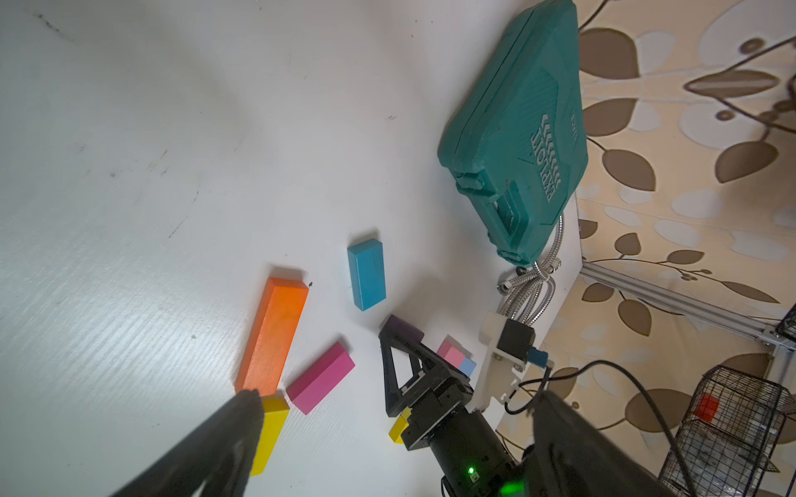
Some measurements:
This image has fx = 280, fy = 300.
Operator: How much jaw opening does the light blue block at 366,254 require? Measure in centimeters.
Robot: Close to 3.2 centimeters.
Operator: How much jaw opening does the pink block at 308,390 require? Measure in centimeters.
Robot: Close to 3.1 centimeters.
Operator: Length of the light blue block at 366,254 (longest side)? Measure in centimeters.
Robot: It's 6.2 centimeters long.
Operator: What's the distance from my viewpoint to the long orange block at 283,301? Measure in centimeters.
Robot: Close to 20.7 centimeters.
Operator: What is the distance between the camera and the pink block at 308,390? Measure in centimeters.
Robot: It's roughly 25.4 centimeters from the lens.
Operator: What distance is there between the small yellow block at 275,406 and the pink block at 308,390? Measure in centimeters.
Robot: It comes to 2.9 centimeters.
